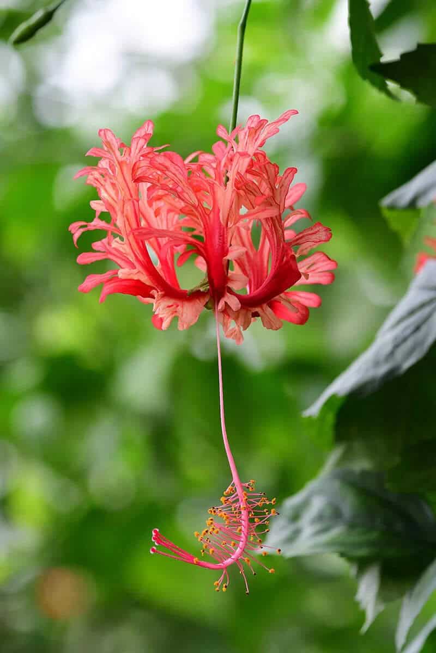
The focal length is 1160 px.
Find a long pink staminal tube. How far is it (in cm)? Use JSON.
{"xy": [230, 513], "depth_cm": 30.6}
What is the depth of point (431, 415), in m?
0.366
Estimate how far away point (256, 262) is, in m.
0.317
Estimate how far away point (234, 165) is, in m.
0.289
